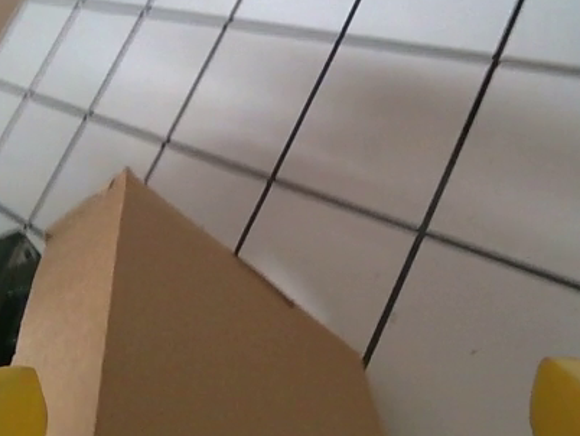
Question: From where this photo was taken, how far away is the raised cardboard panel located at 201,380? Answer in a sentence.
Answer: From where the picture was taken, the raised cardboard panel located at 201,380 is about 14.8 cm away.

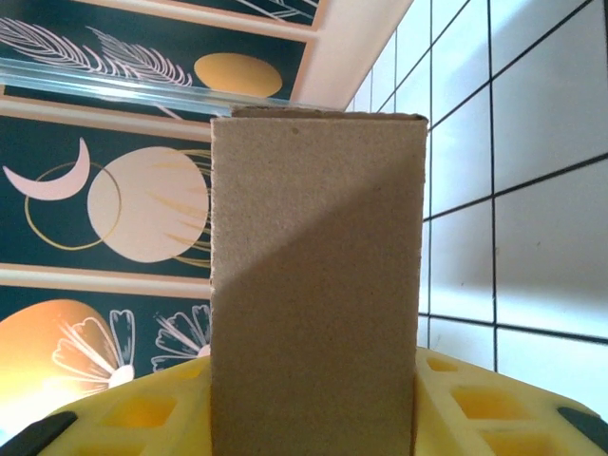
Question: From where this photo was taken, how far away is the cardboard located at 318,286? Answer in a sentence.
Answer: From where the picture was taken, the cardboard located at 318,286 is about 7.4 cm away.

